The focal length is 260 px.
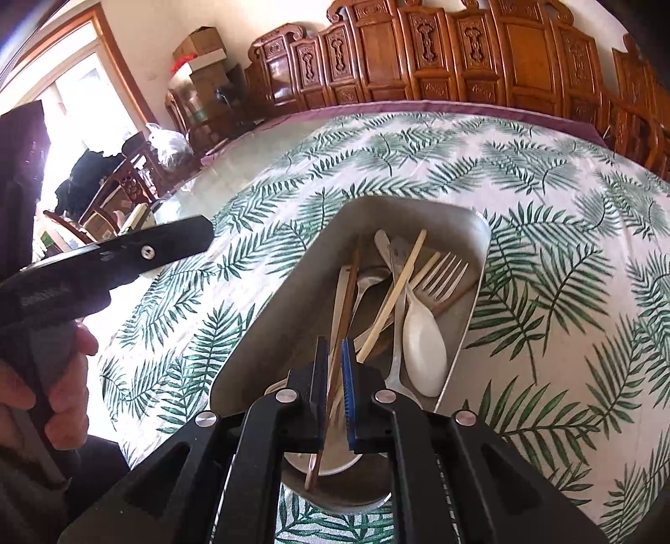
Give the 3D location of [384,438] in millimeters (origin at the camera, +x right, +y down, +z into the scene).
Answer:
(15, 45, 64)

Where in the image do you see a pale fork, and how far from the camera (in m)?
(444, 272), 0.198 m

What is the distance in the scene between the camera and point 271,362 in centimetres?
17.3

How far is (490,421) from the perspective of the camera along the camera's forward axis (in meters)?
0.123

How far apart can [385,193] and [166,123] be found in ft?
6.874

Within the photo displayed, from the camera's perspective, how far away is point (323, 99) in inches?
47.35

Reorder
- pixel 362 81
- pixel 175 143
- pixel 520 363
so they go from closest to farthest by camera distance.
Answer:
pixel 520 363 → pixel 362 81 → pixel 175 143

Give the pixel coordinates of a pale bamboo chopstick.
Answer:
(396, 292)

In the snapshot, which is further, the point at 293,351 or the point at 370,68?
the point at 370,68

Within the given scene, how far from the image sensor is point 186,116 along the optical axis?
4.325 ft

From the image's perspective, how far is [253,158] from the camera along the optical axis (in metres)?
0.567

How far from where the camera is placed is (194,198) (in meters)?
0.543

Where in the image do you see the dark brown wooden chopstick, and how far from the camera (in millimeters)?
(341, 331), 174 millimeters

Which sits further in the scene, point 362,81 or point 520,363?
point 362,81

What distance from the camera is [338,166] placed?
0.383 metres

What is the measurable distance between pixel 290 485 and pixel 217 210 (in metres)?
0.455

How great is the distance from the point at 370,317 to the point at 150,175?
5.207 ft

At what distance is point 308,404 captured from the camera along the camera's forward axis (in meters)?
0.078

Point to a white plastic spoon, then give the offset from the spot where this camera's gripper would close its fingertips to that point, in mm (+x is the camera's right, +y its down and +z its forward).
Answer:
(421, 347), offset (54, 4, 22)

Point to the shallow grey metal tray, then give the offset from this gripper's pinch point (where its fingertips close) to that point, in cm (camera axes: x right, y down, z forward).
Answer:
(285, 310), offset (-3.5, -1.7, 5.0)

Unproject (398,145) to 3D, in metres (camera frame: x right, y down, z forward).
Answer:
(0.109, -0.231, 0.382)

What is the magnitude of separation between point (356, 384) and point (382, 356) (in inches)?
3.18
